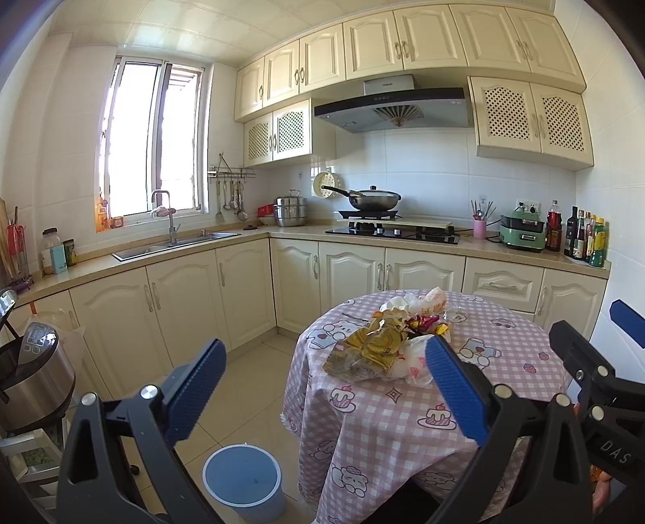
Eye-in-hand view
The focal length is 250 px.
Subtracting the depth of the point at x=437, y=411 from that of the point at x=292, y=385 gives 29.4 cm.
The point at x=261, y=79 lies at a distance from the point at x=196, y=243 of about 146.1 cm.
Subtracting the depth of the point at x=317, y=408 from that of the point at x=209, y=152 gives 132.9 cm.
The picture puts the point at x=402, y=439 at a depth of 24.9 cm.
